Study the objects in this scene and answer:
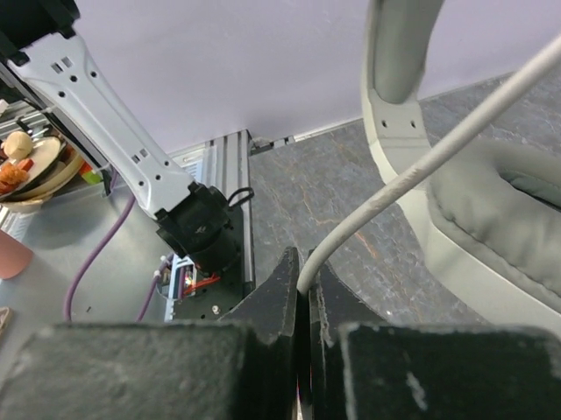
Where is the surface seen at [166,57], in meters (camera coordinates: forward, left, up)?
(0.664, 0.194, 0.262)

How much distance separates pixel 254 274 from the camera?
0.535 meters

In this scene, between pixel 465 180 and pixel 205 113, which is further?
pixel 205 113

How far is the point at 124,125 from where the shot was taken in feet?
1.308

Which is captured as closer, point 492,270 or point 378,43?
point 492,270

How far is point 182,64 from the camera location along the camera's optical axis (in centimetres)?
67.3

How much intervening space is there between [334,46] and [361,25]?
5.7cm

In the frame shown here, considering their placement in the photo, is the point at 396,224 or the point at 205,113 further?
the point at 205,113

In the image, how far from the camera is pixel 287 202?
0.605 metres

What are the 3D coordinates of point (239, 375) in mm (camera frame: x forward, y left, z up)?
(35, 4, -15)

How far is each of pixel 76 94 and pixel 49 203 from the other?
54.0 centimetres

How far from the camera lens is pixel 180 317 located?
1.704 ft

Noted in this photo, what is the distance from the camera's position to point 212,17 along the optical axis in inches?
24.42

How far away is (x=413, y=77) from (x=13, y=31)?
0.343m

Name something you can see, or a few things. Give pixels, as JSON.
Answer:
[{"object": "pale cable", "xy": [457, 141]}]

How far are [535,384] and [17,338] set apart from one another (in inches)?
28.57

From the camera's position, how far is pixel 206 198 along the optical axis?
1.506 ft

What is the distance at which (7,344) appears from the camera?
59.4 cm
